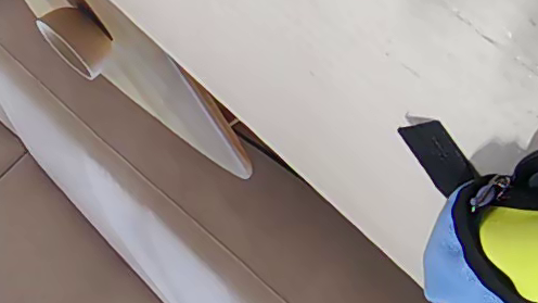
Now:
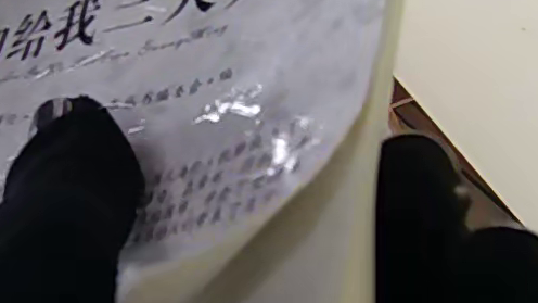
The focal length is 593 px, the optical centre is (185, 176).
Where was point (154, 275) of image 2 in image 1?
out of view
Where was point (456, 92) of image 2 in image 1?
[273, 123]
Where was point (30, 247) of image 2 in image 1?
on the gripper
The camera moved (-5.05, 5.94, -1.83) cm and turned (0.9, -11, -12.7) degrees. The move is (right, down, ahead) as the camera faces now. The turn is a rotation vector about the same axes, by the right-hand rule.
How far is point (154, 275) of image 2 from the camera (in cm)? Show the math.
Match in image 1: out of view, so can't triangulate
Depth by eye ~ 9.9 cm
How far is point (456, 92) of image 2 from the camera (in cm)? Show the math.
Match in image 1: (273, 123)
Lens distortion: small
Corrected for the turn = (273, 123) rotated by (-0.9, 11, 12.7) degrees = (402, 165)
Parallax in y = 165 - 92 = 73 px
Pixels from centre = 165 - 176 = -11 px
Depth = (focal length * move down - pixels from centre * move ahead) / parallax = (593 * 5.94 - (-11) * (-1.83)) / 73 = (3522.42 - 20.13) / 73 = 3502.29 / 73 = 48.0 cm
